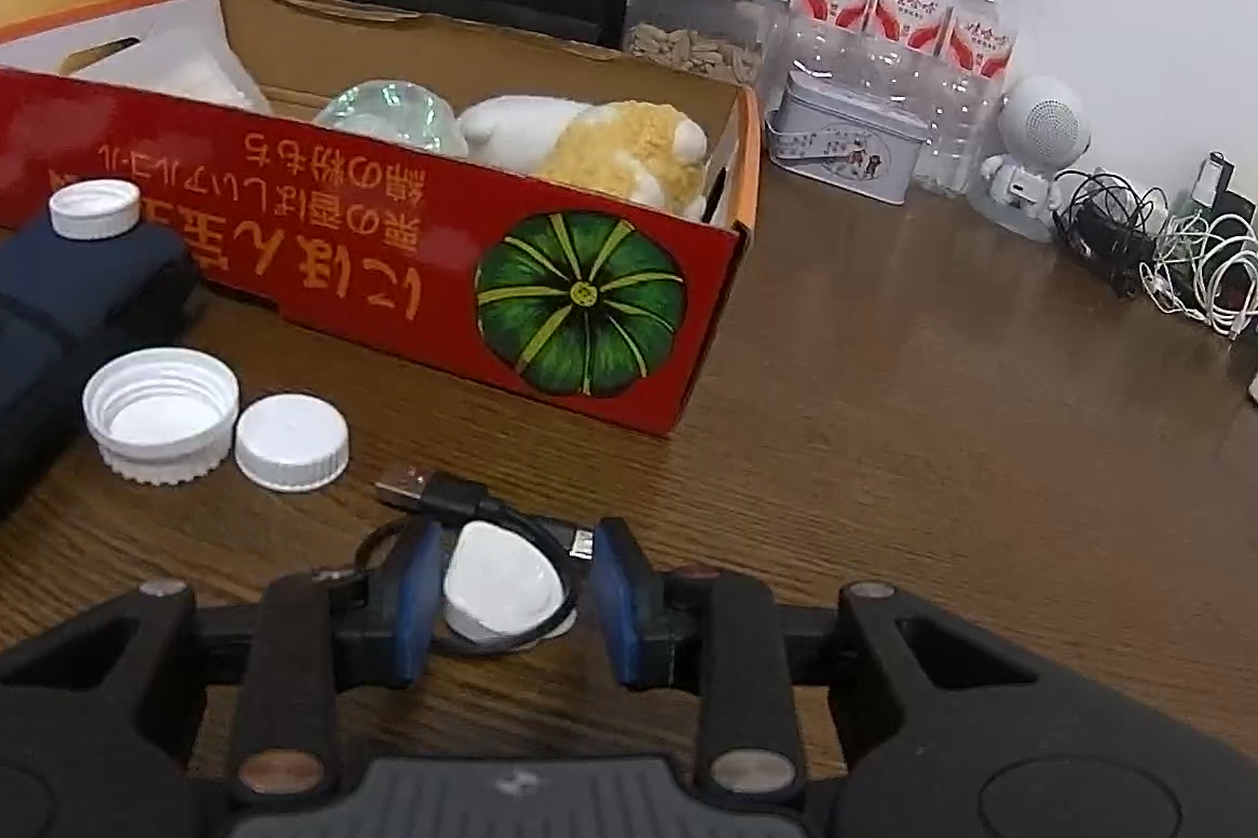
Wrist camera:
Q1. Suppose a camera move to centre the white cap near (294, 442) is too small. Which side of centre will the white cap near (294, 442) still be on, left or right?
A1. left

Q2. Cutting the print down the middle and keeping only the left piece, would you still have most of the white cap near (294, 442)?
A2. yes

